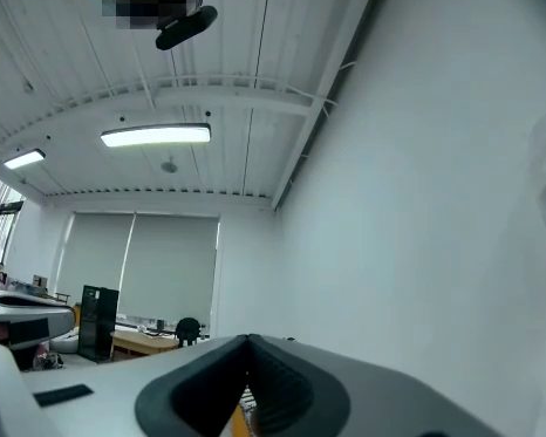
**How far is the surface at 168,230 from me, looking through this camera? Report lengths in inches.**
around 125.8 in

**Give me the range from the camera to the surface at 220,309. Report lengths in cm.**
around 264.1 cm

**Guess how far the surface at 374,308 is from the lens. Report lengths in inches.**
around 34.2 in

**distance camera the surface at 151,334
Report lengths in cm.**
around 196.5 cm

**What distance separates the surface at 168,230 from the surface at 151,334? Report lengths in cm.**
around 201.1 cm

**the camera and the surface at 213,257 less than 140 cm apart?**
nope

